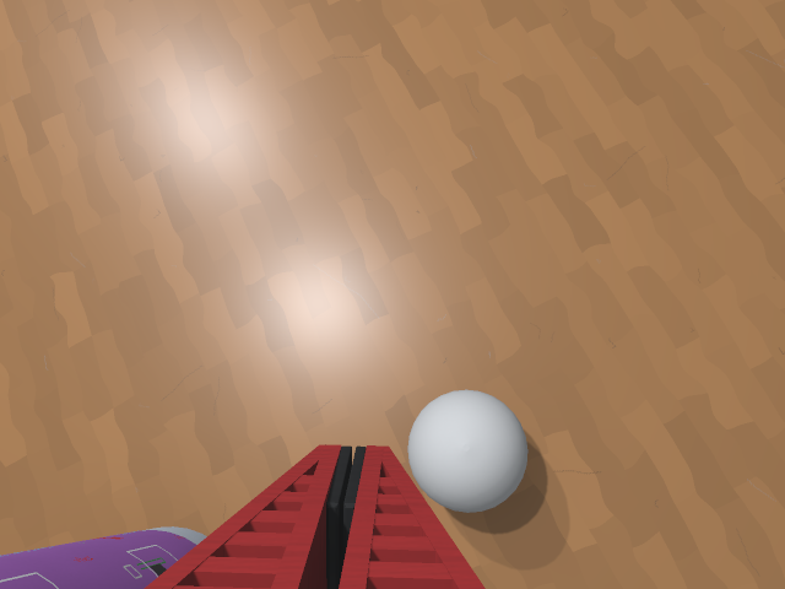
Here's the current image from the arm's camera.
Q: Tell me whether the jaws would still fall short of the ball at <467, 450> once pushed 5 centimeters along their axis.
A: yes
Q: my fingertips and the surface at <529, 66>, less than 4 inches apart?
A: no
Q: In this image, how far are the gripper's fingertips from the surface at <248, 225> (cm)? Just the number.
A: 17.7
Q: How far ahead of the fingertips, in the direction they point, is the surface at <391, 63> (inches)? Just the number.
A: 7.4
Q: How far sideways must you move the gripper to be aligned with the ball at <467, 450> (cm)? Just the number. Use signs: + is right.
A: 2.8
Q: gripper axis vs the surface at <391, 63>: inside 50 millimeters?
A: no
